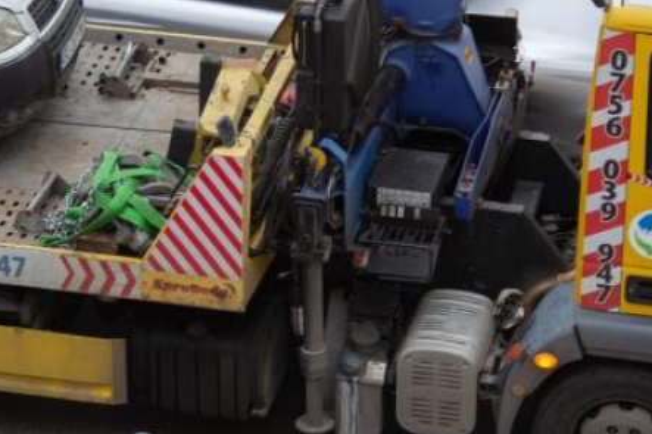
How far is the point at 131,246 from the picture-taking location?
45.3ft

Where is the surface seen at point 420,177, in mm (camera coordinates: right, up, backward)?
(402, 170, -14422)

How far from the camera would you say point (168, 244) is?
13.5 m

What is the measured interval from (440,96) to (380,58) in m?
0.61

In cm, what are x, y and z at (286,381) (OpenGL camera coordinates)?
(-19, -77, -1576)

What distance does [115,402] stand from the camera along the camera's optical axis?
14.5 meters

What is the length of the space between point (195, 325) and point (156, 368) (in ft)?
0.90

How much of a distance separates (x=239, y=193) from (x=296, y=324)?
5.41ft

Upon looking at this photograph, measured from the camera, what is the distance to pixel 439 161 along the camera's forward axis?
14.7 meters

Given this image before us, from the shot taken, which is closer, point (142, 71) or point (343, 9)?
point (343, 9)

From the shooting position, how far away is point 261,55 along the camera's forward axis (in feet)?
53.0

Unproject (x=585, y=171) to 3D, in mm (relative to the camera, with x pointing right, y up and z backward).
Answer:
(985, 174, -12851)

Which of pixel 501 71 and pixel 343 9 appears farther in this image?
pixel 501 71

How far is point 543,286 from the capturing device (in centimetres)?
1430

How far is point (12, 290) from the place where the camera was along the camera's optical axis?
14.5 metres

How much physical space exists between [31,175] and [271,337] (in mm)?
1368

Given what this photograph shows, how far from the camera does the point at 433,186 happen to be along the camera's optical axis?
14.3 m

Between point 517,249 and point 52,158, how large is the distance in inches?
88.6

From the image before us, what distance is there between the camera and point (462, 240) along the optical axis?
14.5 metres

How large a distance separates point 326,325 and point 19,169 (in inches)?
66.5
